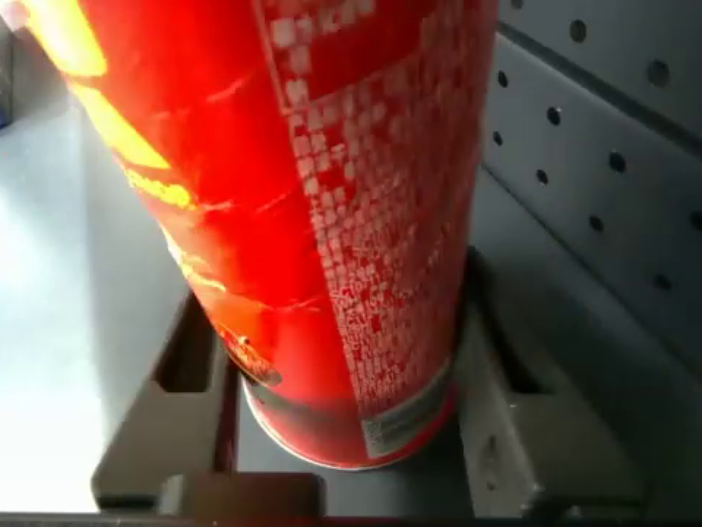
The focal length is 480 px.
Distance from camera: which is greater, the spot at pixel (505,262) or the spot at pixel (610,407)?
The spot at pixel (505,262).
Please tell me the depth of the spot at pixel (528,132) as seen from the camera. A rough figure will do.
16 centimeters.
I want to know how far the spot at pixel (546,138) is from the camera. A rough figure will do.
16 centimeters.
